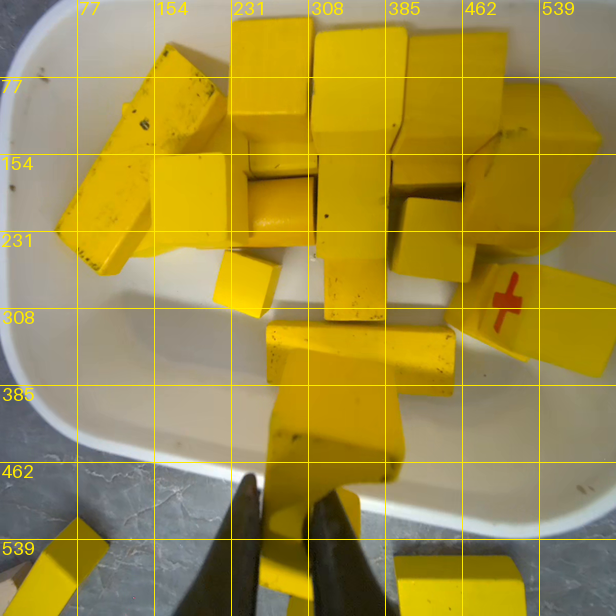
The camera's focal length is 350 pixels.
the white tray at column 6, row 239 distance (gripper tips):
0.139 meters
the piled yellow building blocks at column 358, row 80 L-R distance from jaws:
0.024 meters right
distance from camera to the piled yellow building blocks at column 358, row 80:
0.113 meters
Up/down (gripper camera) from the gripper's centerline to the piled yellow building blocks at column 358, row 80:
up
